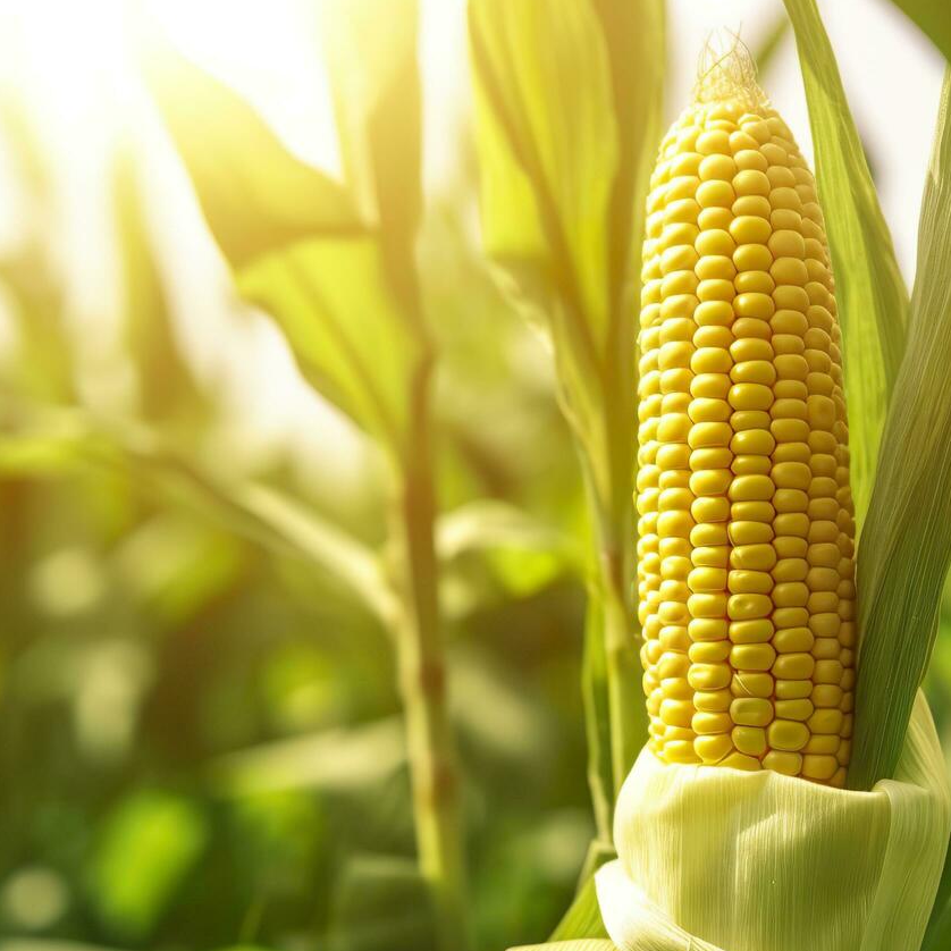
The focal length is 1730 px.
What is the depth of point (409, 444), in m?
0.57
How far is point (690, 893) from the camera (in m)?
0.39
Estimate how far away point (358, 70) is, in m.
0.54
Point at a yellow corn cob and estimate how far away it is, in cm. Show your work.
Position in the image: (742, 449)
Edge pixels: (726, 59), (751, 769)
Size in pixels = sqrt((751 - 726)**2 + (769 - 59)**2) = 710 px
True size ~ 16.3 cm
Depth = focal length * true size / size in pixels = 1730 * 16.3 / 710 = 39.7 cm
